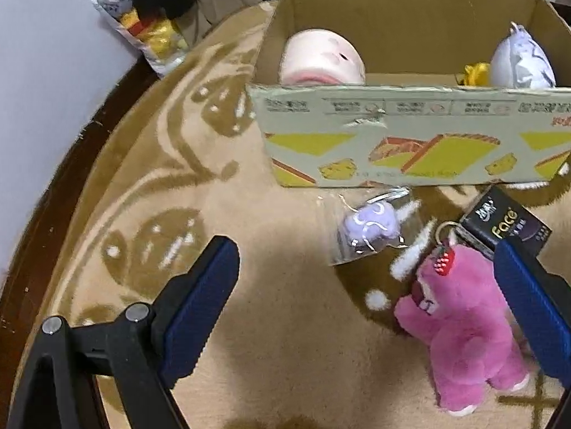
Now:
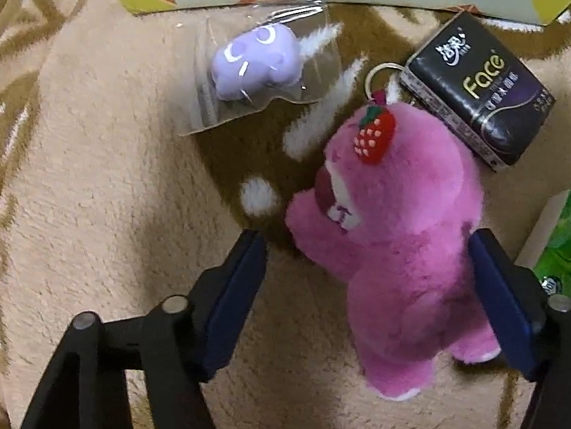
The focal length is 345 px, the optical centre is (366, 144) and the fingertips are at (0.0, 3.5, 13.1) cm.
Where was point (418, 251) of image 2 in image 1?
[469, 319]
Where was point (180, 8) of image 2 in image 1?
[317, 186]
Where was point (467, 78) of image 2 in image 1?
[494, 227]
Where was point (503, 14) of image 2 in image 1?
[519, 179]
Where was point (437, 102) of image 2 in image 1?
[478, 242]
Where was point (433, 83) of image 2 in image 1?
[475, 232]
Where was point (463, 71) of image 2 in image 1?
[492, 223]
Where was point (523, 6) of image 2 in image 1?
[531, 173]
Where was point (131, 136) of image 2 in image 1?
[291, 264]
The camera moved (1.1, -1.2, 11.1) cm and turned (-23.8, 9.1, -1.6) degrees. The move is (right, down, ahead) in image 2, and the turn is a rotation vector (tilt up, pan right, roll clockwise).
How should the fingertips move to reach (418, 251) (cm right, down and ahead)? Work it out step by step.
Match in image 1: (469, 319)
Lens distortion: too large to triangulate
Depth ~ 10.3 cm
Right of the camera = (x - centre x) * depth / focal length = (418 - 366) * 10.3 / 345 = 1.6 cm
Down from the camera = (y - centre y) * depth / focal length = (251 - 144) * 10.3 / 345 = 3.2 cm
Offset = (right, down, depth) - fingertips = (1.6, 3.2, 10.3) - (0.0, 3.5, 13.1) = (1.6, -0.3, -2.8) cm
Would the fingertips close on that exact spot? maybe
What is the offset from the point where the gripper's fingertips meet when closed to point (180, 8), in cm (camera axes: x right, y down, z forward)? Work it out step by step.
Match in image 1: (317, 186)
Lens distortion: too large to triangulate
Depth ~ 14.2 cm
Right of the camera ~ -9.2 cm
Down from the camera ~ -6.7 cm
Offset = (right, down, depth) - fingertips = (-9.2, -6.7, 14.2) - (0.0, 3.5, 13.1) = (-9.2, -10.2, 1.1) cm
Would the fingertips close on that exact spot? no
